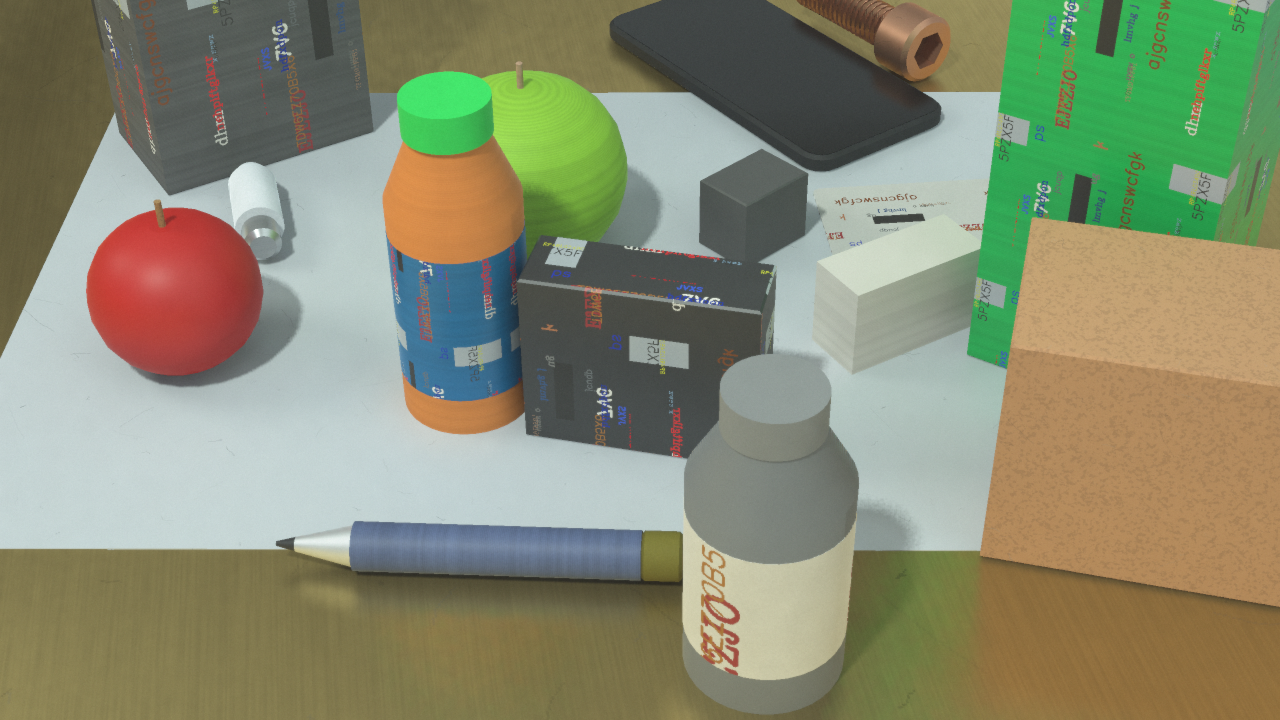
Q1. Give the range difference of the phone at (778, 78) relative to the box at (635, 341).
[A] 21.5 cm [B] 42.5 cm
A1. A

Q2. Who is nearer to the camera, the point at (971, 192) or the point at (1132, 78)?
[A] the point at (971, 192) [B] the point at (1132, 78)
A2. B

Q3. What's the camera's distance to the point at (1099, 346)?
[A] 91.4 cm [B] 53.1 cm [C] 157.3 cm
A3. B

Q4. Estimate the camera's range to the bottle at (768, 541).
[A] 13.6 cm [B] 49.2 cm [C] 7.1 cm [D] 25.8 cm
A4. B

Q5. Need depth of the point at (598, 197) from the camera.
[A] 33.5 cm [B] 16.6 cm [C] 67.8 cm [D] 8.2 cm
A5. C

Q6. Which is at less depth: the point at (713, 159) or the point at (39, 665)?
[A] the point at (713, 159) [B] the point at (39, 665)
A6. B

